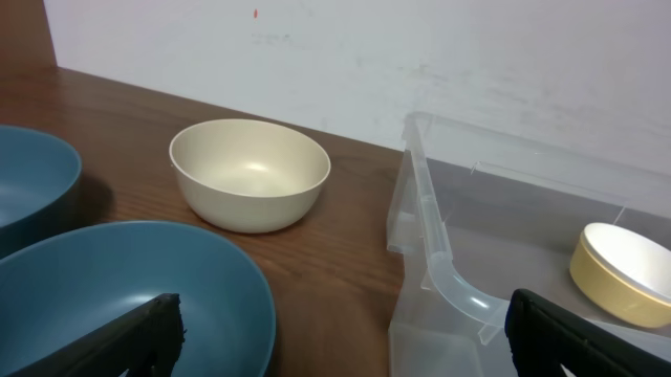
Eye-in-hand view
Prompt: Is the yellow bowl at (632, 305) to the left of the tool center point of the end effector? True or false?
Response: false

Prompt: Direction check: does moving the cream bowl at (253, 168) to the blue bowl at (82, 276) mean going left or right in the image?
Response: left

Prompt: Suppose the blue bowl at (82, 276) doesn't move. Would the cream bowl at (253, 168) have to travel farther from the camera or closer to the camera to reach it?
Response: closer

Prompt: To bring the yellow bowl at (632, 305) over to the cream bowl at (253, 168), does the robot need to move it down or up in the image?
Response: up

